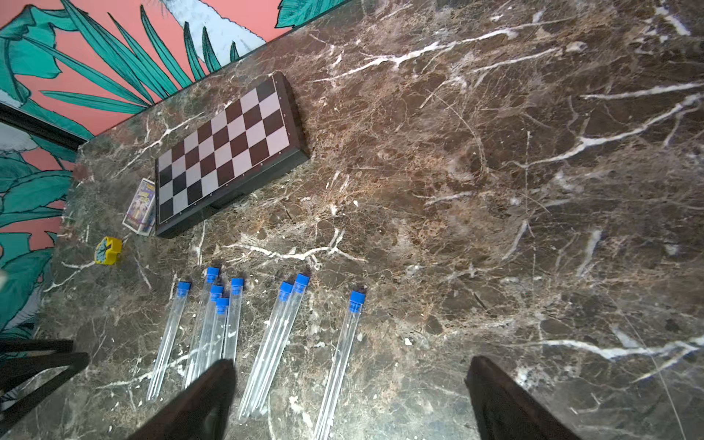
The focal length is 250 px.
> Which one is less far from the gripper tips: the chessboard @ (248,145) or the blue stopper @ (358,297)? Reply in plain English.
Of the chessboard @ (248,145) and the blue stopper @ (358,297), the manipulator's fingertips sit nearer to the blue stopper.
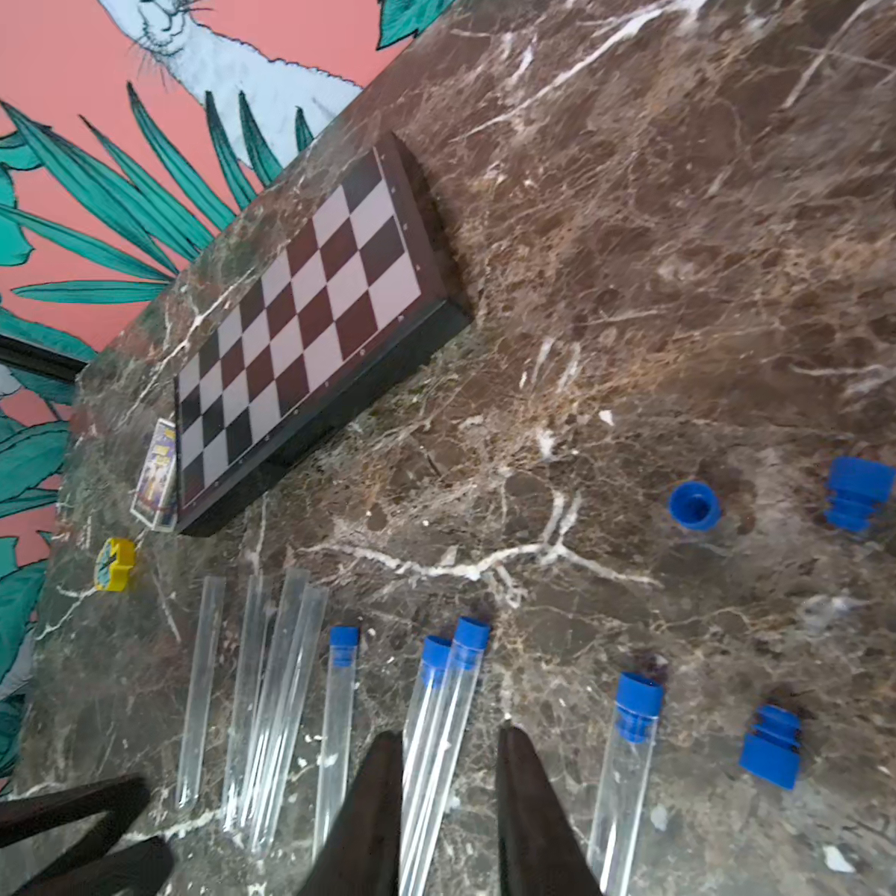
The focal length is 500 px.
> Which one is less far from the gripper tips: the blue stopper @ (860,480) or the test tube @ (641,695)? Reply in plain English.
Of the blue stopper @ (860,480) and the test tube @ (641,695), the manipulator's fingertips sit nearer to the test tube.
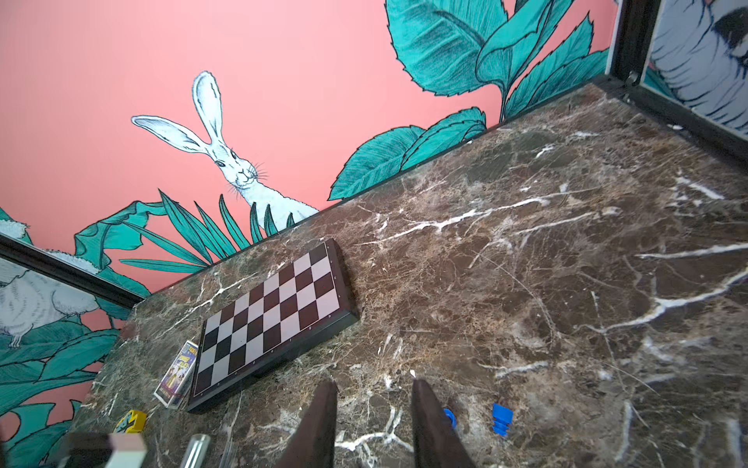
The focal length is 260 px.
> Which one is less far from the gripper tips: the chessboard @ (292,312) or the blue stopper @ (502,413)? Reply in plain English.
Of the chessboard @ (292,312) and the blue stopper @ (502,413), the manipulator's fingertips sit nearer to the blue stopper.
